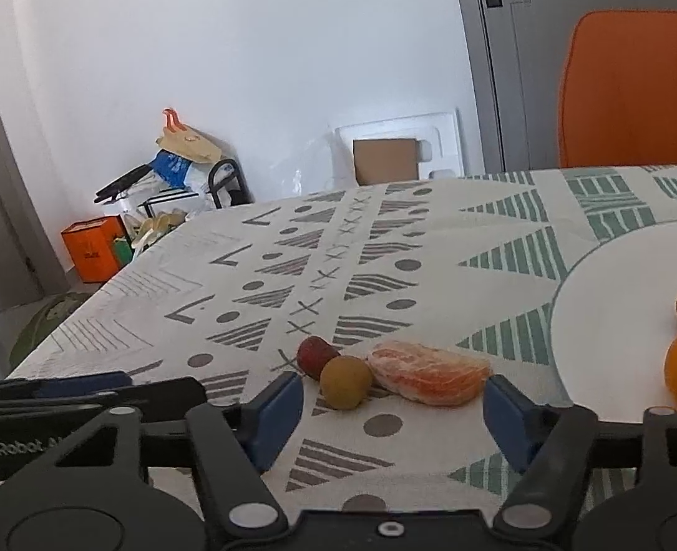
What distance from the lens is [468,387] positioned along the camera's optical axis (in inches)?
8.13

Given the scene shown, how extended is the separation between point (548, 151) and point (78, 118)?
216.7cm

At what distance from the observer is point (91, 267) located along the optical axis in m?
2.349

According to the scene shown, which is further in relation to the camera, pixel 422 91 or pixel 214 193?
pixel 214 193

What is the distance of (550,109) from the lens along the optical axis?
54.81 inches

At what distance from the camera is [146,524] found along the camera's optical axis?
53 mm

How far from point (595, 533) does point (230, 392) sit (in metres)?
0.237

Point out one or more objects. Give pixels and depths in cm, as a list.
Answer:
- small round tan fruit [345, 381]: 22.3 cm
- small dark red fruit [317, 353]: 24.5 cm
- peeled pink-orange citrus segment [428, 376]: 21.1 cm
- round white plate [628, 269]: 21.4 cm

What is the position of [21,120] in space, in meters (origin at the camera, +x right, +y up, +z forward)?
(-1.766, 0.821, 2.015)

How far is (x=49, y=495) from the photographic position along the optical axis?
5.6 centimetres

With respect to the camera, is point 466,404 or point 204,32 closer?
point 466,404

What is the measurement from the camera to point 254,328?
0.993 feet

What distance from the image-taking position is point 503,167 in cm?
156.3

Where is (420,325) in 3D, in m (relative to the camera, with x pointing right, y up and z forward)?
(0.047, -0.029, 0.266)

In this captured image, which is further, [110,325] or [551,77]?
[551,77]

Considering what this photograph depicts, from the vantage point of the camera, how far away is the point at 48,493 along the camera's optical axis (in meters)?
0.056

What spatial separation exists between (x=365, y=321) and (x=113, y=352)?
0.654 feet

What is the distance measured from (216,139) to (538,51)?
1299mm
